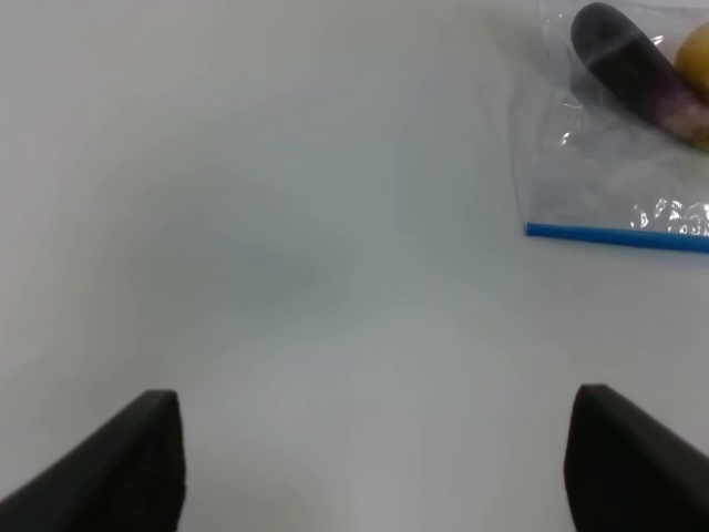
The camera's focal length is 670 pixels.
Comparing the surface at (143, 71) and the surface at (632, 331), the smaller distance from the camera belongs to the surface at (632, 331).
Out of the surface at (269, 43) and the surface at (76, 259), closest to the camera is the surface at (76, 259).
Along the camera's viewing axis, the surface at (478, 182) is 45 centimetres out.
The vector from the surface at (269, 43) to the surface at (143, 71) has a length of 10 centimetres.
The actual distance between the surface at (632, 331) and the surface at (520, 280) is close to 7 centimetres.
The surface at (654, 202) sits 45 centimetres from the camera.
From where the picture was taken, the surface at (520, 280) is about 40 centimetres away.
A string stretched from the surface at (76, 259) to the surface at (478, 182) would measure 26 centimetres.
